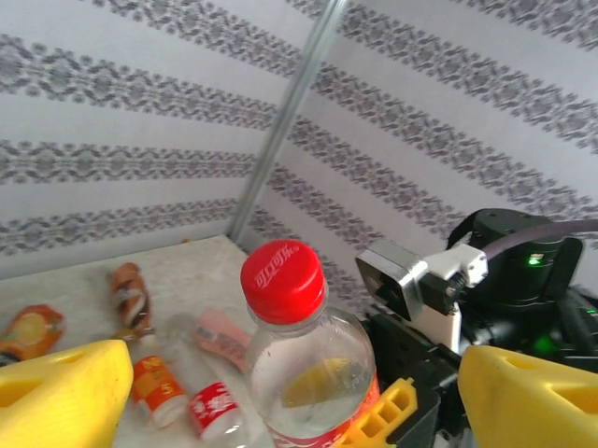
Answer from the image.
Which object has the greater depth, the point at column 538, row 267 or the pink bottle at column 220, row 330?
pink bottle at column 220, row 330
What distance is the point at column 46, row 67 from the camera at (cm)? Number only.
47.7
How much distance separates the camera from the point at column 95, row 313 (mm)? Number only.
611
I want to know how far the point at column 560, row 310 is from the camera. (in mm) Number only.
265
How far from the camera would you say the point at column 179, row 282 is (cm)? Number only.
76.8
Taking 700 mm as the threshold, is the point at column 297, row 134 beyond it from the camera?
yes
